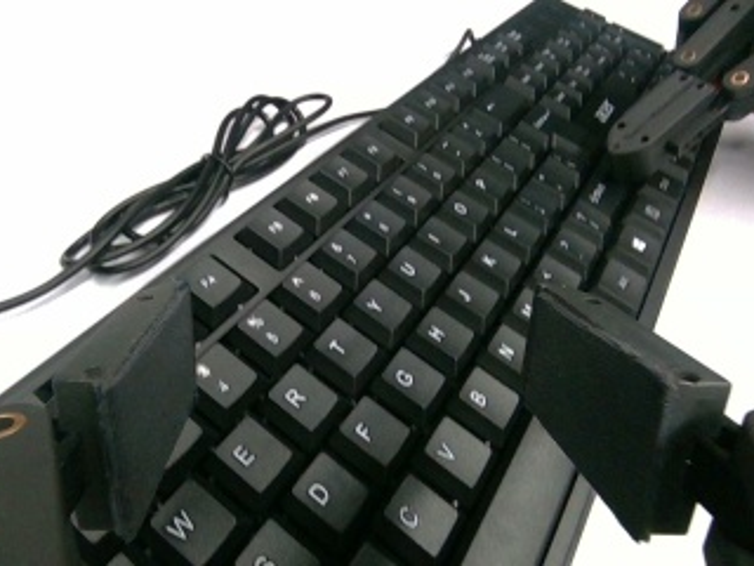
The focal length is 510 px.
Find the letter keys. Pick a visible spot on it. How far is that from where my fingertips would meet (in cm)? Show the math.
Where the fingertips would meet: pixel (359, 316), depth ~ 11.4 cm
Letter keys: pixel (371, 354), depth ~ 14.0 cm
Forward = object depth - fingertip depth = 14.0 - 11.4 = 2.6 cm
Right of the fingertips ~ 0.5 cm
Down from the fingertips ~ 1.2 cm
Distance = sqrt(forward**2 + right**2 + down**2) = sqrt(2.6**2 + 0.5**2 + 1.2**2) = 2.9 cm
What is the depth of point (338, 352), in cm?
13.8
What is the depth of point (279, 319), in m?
0.14
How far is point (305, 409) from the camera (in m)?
0.13
